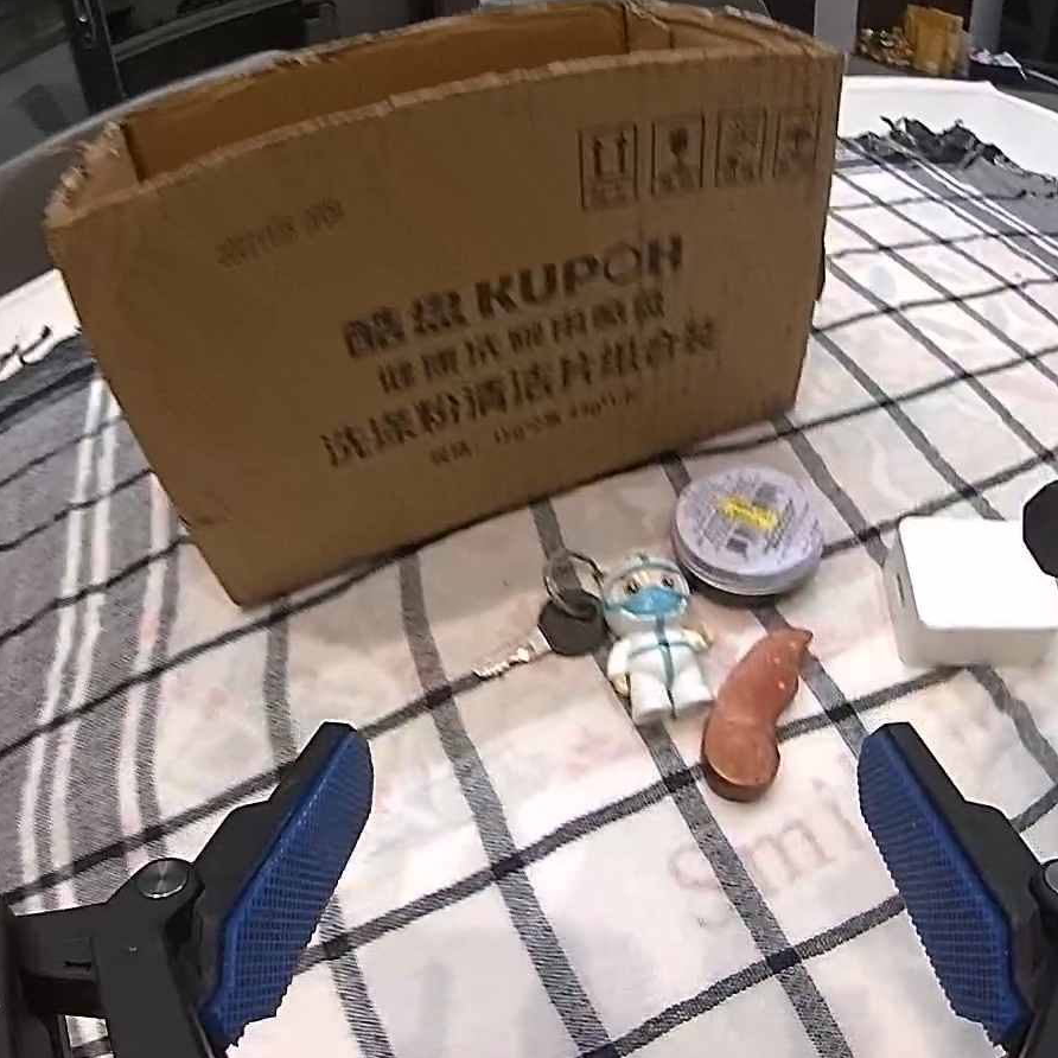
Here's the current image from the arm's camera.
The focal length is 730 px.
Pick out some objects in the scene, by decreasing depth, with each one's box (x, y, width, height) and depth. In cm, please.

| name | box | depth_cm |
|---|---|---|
| round tape roll | [671, 466, 153, 133] | 22.9 |
| white figurine keychain | [600, 553, 114, 173] | 20.3 |
| brown sausage-shaped object | [701, 630, 110, 172] | 19.0 |
| brown cardboard box | [46, 1, 795, 602] | 17.4 |

